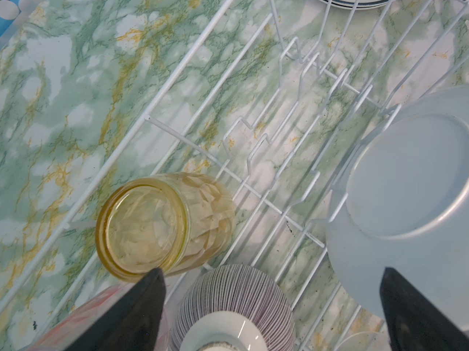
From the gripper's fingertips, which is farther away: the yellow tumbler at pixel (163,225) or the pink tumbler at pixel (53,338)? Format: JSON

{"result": "pink tumbler"}

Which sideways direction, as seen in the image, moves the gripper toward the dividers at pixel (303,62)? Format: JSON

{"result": "right"}

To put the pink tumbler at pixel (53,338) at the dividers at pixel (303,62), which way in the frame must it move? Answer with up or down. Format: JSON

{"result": "up"}

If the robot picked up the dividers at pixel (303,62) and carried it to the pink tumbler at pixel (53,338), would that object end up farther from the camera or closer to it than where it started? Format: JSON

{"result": "closer"}

